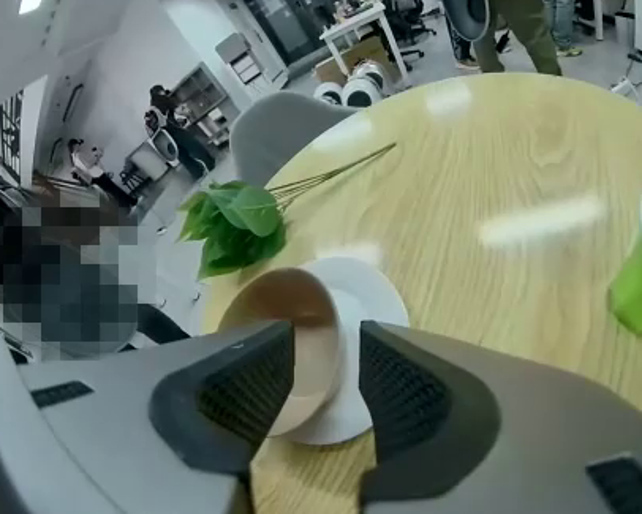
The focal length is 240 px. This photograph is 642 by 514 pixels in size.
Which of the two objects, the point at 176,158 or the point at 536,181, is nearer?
the point at 536,181

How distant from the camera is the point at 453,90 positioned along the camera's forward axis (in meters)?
0.28

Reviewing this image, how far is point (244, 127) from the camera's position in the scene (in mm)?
635

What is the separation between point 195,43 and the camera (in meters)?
2.33

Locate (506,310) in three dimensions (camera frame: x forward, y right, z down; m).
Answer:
(0.144, 0.128, 0.043)

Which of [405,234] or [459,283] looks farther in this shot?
[405,234]

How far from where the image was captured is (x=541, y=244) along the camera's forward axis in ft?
0.48

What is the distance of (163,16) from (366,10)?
2867mm

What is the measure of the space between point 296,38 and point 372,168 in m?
5.87

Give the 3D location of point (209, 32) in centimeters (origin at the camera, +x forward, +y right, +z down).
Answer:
(250.8, -184.4, -341.4)

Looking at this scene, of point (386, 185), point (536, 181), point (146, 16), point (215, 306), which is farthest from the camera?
point (146, 16)

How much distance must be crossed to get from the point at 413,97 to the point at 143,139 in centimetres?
522.1

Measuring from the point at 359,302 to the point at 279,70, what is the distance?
572.5cm

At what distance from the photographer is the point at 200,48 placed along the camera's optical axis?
7.883 ft

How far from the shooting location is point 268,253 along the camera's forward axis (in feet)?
0.99

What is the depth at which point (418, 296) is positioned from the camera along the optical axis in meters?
0.18

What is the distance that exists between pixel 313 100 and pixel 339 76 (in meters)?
1.79

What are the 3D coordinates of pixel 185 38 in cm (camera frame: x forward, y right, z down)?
(219.1, -197.6, -292.3)

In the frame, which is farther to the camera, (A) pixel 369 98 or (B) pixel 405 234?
(A) pixel 369 98

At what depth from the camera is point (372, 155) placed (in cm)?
29.7

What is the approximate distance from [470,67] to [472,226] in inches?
91.53

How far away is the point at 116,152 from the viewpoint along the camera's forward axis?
3854mm

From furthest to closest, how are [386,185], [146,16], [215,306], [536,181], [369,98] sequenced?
[146,16] → [369,98] → [215,306] → [386,185] → [536,181]
